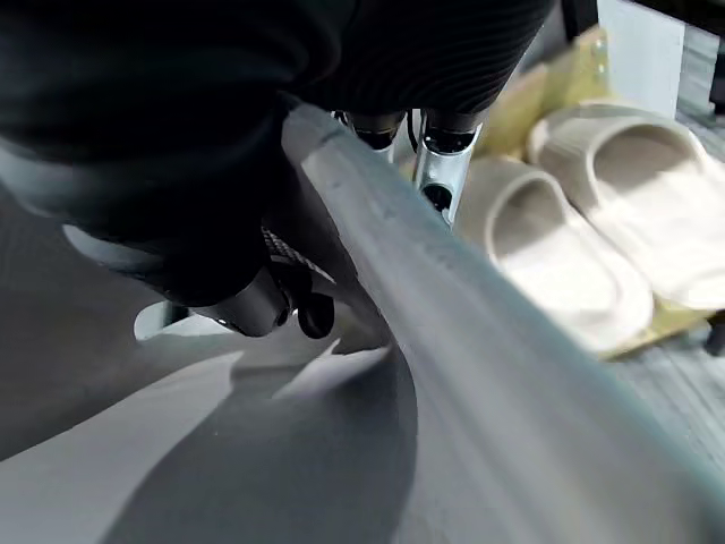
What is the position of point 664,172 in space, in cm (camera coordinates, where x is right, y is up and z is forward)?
(26.3, 9.6, 29.4)

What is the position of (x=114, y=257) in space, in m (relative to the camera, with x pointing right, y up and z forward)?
(-0.041, 0.006, 0.064)

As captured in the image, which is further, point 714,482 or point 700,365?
point 700,365

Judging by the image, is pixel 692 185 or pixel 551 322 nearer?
pixel 551 322

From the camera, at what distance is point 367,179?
2.57 inches

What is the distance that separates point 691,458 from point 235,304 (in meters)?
0.08

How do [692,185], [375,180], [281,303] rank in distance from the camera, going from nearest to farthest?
[375,180], [281,303], [692,185]

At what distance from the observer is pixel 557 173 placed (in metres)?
0.33

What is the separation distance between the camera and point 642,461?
1.67 inches

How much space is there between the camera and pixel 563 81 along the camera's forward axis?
1.171 ft

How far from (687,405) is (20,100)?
706mm

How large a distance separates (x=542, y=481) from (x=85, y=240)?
0.08 meters

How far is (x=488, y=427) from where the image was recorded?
5.1 centimetres

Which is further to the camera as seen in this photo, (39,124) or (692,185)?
(692,185)

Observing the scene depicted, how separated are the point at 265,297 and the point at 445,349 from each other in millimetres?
47

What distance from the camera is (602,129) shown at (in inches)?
11.57

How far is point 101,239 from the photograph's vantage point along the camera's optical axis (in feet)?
0.20

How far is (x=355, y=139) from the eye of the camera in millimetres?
70

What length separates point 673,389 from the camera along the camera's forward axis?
504mm

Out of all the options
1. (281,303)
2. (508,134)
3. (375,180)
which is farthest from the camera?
(508,134)

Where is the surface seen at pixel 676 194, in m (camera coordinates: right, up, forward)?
(0.271, 0.078, 0.292)
